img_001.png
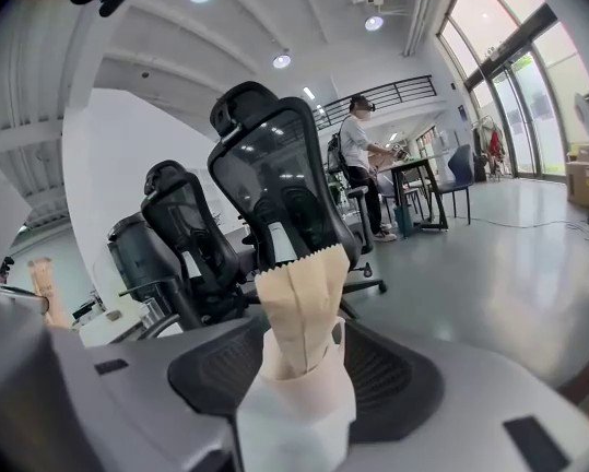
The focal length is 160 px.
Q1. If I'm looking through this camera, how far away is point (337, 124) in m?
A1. 4.68 m

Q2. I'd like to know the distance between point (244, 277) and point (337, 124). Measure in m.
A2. 5.66 m

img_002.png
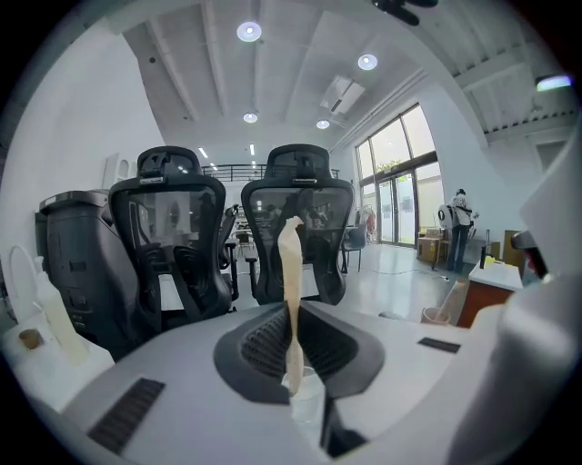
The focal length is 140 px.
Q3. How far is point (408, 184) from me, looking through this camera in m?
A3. 3.31 m

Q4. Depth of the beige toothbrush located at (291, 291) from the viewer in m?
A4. 0.09 m

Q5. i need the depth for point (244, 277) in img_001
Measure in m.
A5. 0.94 m

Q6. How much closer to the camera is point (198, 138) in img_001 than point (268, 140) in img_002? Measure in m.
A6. 2.13 m

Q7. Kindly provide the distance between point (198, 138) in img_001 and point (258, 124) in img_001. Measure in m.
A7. 3.73 m

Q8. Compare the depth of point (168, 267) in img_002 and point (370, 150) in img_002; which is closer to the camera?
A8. point (168, 267) in img_002

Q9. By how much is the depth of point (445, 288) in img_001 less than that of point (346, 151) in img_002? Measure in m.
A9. 4.73 m

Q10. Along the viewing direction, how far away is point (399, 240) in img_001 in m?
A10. 1.59 m

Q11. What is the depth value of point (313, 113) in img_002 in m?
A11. 4.41 m

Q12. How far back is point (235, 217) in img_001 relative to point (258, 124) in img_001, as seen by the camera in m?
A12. 2.68 m

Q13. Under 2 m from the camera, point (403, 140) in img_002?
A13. no

